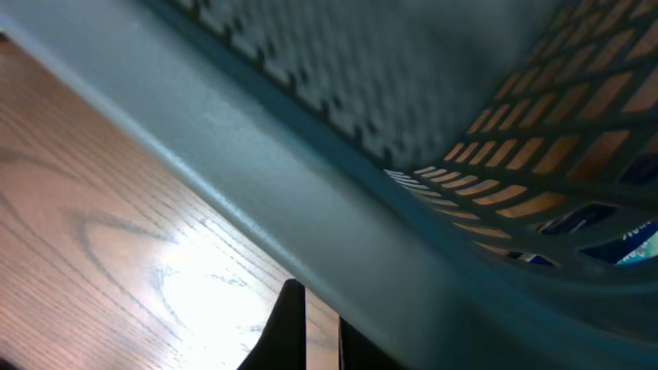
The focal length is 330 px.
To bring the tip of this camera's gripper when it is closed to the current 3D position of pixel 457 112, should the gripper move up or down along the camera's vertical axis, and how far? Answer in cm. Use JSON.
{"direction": "up", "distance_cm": 9.6}

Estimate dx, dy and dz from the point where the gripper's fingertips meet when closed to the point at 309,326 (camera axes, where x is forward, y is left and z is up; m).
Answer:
(0.231, 0.015, -0.105)

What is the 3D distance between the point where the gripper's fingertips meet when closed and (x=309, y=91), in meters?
0.226

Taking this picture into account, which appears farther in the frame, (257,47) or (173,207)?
(173,207)

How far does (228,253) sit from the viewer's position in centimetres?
32.8

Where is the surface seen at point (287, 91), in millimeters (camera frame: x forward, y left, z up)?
(293, 34, 80)

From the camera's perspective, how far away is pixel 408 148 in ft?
0.935

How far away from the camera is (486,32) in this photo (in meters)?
0.282

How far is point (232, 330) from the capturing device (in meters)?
0.330

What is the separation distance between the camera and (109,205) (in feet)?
1.091

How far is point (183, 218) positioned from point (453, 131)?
0.875 ft

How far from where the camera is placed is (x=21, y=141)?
0.335 metres

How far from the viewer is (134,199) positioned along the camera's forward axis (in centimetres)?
33.1

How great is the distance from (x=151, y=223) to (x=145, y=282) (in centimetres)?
5.9

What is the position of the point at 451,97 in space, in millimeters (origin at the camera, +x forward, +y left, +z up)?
(284, -108, 74)

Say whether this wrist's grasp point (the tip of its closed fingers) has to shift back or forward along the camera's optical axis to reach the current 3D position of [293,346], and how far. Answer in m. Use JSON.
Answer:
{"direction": "back", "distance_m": 0.026}

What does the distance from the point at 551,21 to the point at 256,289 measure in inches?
13.97

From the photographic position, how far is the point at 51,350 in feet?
1.108

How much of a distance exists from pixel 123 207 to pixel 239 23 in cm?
21.1

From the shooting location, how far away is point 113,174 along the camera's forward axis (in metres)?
0.332

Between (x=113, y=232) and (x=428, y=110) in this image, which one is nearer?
(x=428, y=110)

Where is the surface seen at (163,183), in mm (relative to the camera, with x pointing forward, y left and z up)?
(330, 161, 0)

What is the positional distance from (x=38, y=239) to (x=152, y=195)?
0.422ft

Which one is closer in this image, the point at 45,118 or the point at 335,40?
the point at 335,40

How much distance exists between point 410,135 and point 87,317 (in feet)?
1.195
